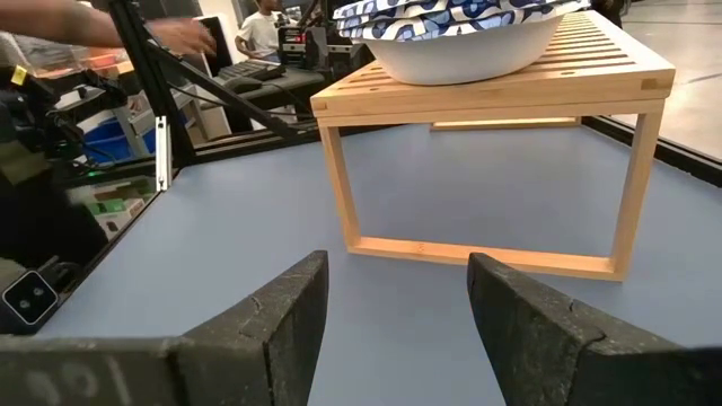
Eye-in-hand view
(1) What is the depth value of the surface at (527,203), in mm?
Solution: The surface at (527,203) sits about 432mm away.
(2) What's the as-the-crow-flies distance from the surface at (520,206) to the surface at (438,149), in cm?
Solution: Roughly 22.0cm in a straight line.
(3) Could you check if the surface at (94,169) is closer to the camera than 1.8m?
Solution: yes
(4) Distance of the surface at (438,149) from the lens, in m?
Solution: The surface at (438,149) sits about 0.616m away.
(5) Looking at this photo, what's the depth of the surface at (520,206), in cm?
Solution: Its depth is about 42.7cm.
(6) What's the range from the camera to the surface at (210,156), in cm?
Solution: It's 76.3cm away.
